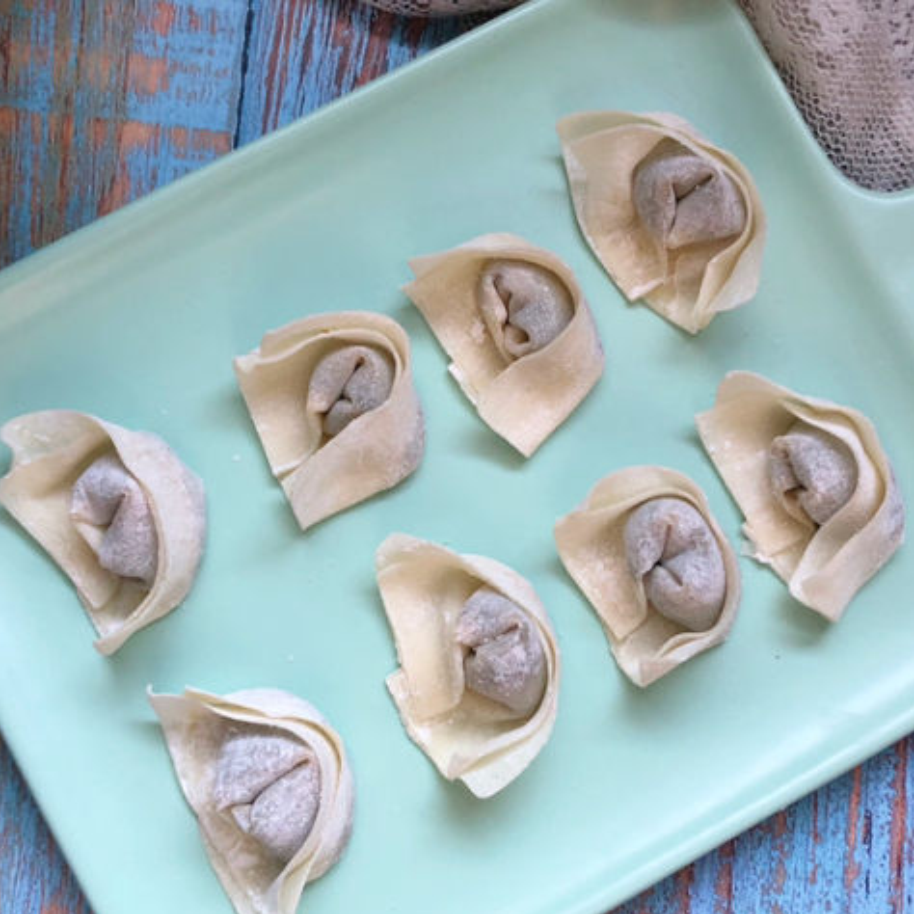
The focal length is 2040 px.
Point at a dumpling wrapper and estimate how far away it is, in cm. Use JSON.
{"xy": [442, 668], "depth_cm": 43.0}
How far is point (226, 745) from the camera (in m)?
0.419
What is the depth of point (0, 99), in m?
0.444
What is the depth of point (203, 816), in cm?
41.9
